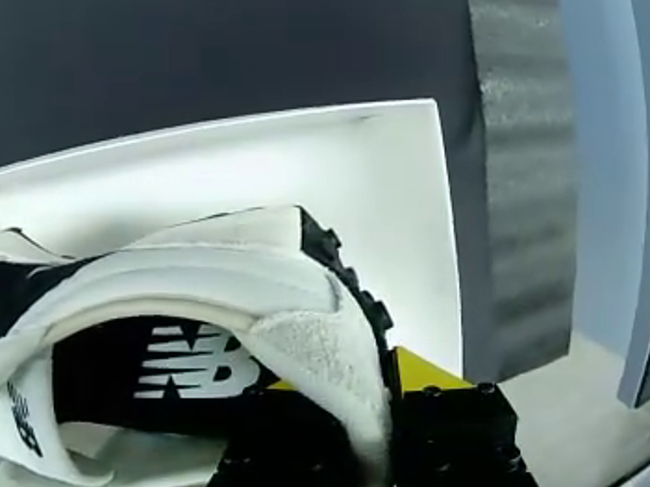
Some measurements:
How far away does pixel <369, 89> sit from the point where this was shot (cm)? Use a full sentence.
In camera coordinates, pixel <369, 89> has a depth of 31.4 cm.

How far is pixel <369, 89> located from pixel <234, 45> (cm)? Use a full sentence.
The real-world distance between pixel <369, 89> and pixel <234, 45> is approximately 12.2 cm.

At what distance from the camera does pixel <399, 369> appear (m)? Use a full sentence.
The z-distance from the camera to pixel <399, 369> is 0.105 m.

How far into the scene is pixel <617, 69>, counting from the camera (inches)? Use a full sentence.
The camera is separated from pixel <617, 69> by 15.6 in.

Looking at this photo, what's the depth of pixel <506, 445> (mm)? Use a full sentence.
Pixel <506, 445> appears at a camera distance of 70 mm.

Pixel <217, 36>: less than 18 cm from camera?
No.

